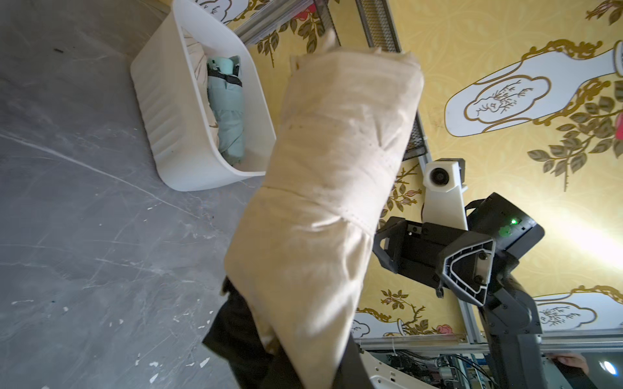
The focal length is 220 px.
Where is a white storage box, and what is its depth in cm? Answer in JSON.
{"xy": [191, 165], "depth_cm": 28.9}
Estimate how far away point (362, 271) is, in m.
0.077
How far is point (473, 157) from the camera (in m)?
0.549
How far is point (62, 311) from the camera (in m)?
0.214
